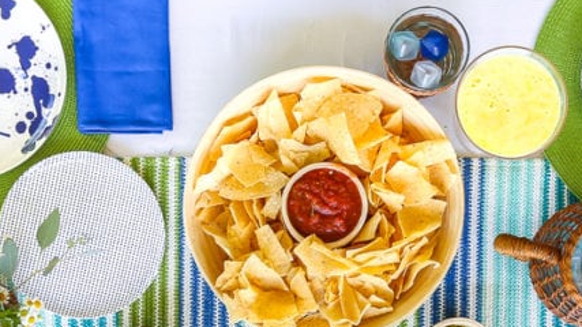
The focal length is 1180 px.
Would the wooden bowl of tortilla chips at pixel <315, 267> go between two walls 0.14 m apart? No.
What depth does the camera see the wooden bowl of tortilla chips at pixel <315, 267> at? About 1.3 m.
